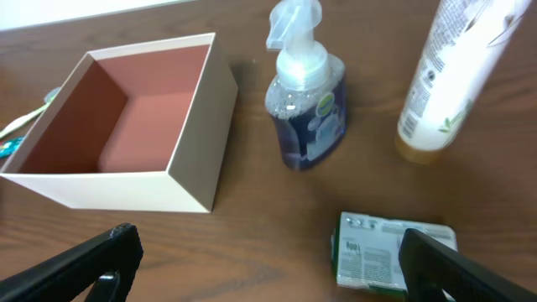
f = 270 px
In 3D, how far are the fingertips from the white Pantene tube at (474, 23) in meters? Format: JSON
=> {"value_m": 0.166}
